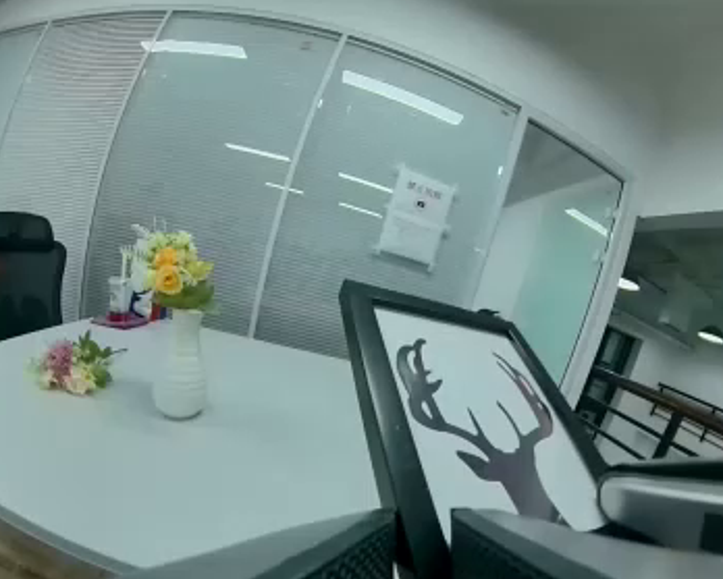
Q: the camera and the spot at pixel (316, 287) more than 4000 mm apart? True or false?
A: False
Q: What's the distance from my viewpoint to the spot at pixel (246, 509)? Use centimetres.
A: 34.4 cm
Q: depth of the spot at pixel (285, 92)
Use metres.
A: 1.652 m
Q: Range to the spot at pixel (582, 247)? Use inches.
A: 77.2 in
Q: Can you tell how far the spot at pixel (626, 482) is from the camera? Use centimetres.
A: 10.4 cm
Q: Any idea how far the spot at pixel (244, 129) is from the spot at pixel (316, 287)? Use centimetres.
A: 94.1 cm
